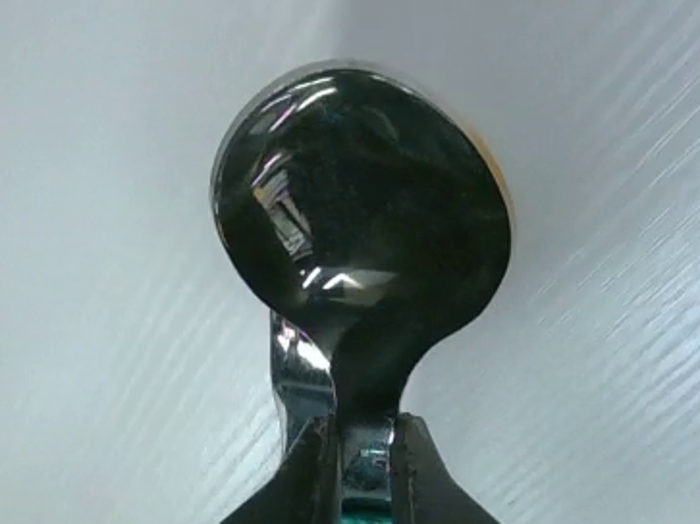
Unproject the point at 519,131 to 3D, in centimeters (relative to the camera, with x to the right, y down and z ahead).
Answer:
(2.9, -2.2, 12.9)

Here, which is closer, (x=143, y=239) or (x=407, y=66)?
(x=407, y=66)

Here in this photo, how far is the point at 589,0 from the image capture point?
0.381 feet

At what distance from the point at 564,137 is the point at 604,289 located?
0.097ft

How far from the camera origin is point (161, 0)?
0.139m

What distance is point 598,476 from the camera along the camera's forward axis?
15.7 cm

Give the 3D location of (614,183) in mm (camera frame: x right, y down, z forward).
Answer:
(44, -13, 127)

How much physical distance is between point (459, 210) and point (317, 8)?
0.042m

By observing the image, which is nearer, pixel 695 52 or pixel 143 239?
pixel 695 52

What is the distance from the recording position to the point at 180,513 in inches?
8.41

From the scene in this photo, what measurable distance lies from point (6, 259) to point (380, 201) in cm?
10.3

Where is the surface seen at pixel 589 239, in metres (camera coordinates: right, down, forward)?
(0.042, -0.004, 0.133)

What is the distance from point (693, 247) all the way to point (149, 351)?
0.124 m

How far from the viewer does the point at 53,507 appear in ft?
0.772

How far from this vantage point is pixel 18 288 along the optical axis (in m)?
0.190

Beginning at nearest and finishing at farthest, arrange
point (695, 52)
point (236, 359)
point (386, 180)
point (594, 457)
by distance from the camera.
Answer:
point (695, 52), point (386, 180), point (594, 457), point (236, 359)

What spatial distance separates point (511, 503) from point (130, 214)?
0.354ft

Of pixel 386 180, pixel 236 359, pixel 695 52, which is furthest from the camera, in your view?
pixel 236 359

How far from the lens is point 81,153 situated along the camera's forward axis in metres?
0.162

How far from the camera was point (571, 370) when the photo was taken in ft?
0.483

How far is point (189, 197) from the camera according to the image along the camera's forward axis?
158 millimetres

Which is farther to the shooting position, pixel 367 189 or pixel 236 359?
pixel 236 359

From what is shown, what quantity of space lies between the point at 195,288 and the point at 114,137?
36 millimetres
